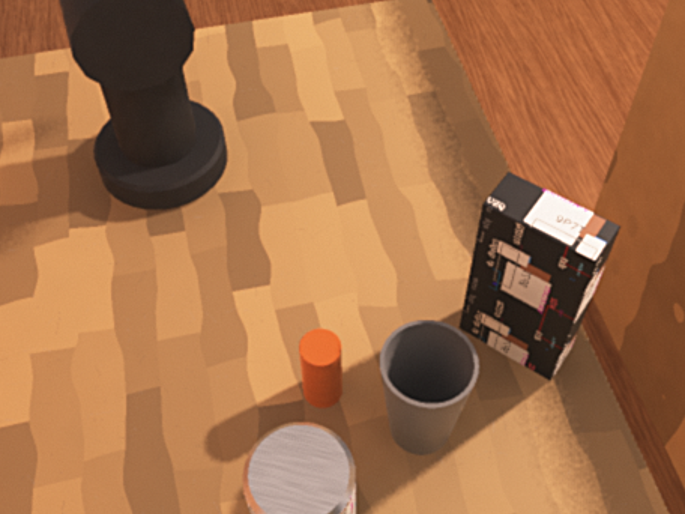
**Question:** Tell me which of the spot at pixel 281,492 and the cylinder at 322,367 sits nearer to the lens.
A. the spot at pixel 281,492 B. the cylinder at 322,367
**Answer:** A

**Question:** Next: the can at 302,498 or the spot at pixel 132,148, which is closer to the camera?
A. the can at 302,498 B. the spot at pixel 132,148
**Answer:** A

**Question:** the depth at the box at 534,272?
A. 310 mm B. 620 mm C. 438 mm
**Answer:** B

**Question:** Which object, the spot at pixel 610,260 or the cup at 428,377, has more distance to the camera?
A. the spot at pixel 610,260 B. the cup at 428,377
**Answer:** A

**Question:** How far from the camera would you say the spot at pixel 155,148 is?
A. 787 mm B. 548 mm C. 382 mm
**Answer:** A

